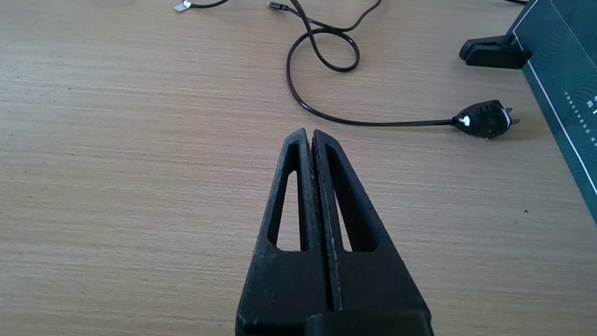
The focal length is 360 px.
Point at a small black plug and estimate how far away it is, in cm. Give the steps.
Location: (484, 121)
Opposite edges: (476, 103), (493, 137)
Size in the image = √((493 - 476)² + (137 - 103)²) = 38 px
Physical size ≈ 3.1 cm
Depth = focal length · physical size / size in the image = 360 · 3.1 / 38 = 29.4 cm
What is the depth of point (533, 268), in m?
0.24
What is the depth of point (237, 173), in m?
0.27
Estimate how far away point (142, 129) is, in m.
0.29
